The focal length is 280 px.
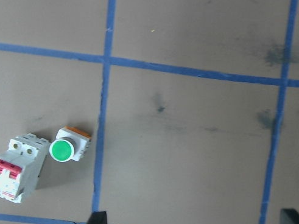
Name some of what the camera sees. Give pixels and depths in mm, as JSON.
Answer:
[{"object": "white breaker", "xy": [12, 170], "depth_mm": 358}, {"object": "button", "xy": [62, 150], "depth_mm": 374}]

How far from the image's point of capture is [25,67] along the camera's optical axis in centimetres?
39.5

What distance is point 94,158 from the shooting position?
40.5cm

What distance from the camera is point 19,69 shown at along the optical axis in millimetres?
396

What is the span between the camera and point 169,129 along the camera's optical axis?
0.40 meters

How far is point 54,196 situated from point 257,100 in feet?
1.05

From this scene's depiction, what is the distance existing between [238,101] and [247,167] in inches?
3.76

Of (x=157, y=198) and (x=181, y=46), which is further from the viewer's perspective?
(x=157, y=198)

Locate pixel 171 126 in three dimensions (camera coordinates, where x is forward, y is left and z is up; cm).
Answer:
(39.4, -3.1, -2.0)

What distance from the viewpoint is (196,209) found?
16.00 inches

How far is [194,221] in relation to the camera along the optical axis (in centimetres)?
40.9

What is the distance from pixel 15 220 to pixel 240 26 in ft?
1.38

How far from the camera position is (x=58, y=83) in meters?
0.40

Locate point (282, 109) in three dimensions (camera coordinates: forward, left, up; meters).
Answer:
(0.384, -0.188, 0.004)

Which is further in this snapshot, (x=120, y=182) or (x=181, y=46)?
(x=120, y=182)

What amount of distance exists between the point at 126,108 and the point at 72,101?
0.07 metres

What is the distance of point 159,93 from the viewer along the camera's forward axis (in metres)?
0.39
